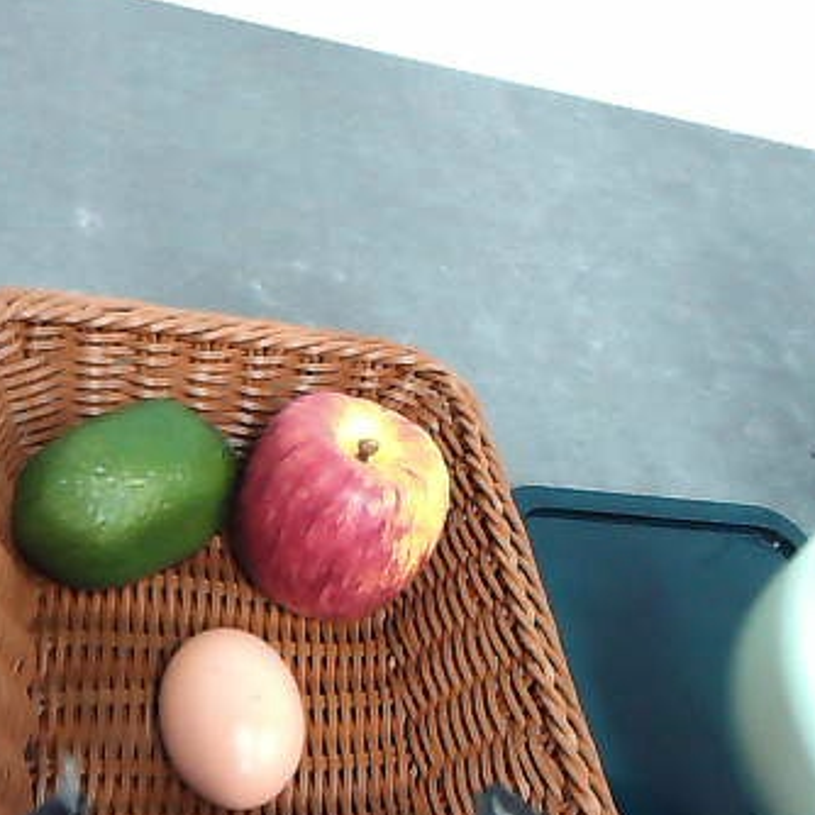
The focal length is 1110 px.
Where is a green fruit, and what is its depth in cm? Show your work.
Location: (123, 496)
Endpoints: (19, 547), (226, 444)
Apparent size = √((226 - 19)² + (547 - 444)²) = 231 px
Actual size ≈ 7.6 cm
Distance = focal length · actual size / apparent size = 1110 · 7.6 / 231 = 36.5 cm
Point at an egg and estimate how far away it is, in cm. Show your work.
Location: (230, 711)
Endpoints: (231, 630), (231, 808)
Apparent size = 808 - 630 = 178 px
Actual size ≈ 5.5 cm
Distance = focal length · actual size / apparent size = 1110 · 5.5 / 178 = 34.3 cm
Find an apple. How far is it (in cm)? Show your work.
Location: (345, 491)
Endpoints: (291, 605), (388, 411)
Apparent size = √((388 - 291)² + (605 - 411)²) = 217 px
Actual size ≈ 7.4 cm
Distance = focal length · actual size / apparent size = 1110 · 7.4 / 217 = 37.9 cm
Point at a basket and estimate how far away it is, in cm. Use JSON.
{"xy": [438, 699], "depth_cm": 38.0}
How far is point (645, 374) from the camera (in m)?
0.57
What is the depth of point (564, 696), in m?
0.35
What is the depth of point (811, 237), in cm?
71.3
